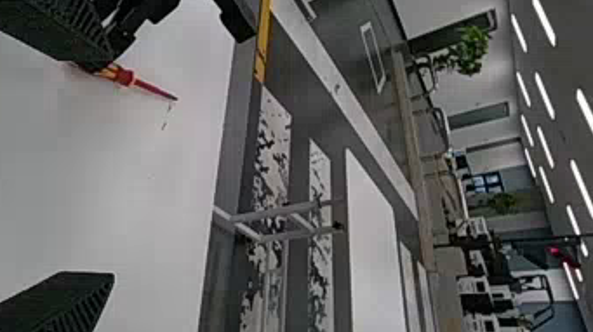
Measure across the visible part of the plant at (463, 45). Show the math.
True size ~ 89.9 cm
Edges: (454, 70), (471, 27)
Size in the image = sqrt((471 - 454)**2 + (70 - 27)**2) = 46 px
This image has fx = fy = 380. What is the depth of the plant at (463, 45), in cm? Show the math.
Distance = focal length * true size / size in the image = 380 * 89.9 / 46 = 742.7 cm
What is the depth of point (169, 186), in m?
0.584
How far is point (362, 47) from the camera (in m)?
5.666
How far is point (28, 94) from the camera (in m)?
0.429
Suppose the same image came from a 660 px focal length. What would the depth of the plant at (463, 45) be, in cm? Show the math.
Distance = focal length * true size / size in the image = 660 * 89.9 / 46 = 1289.9 cm
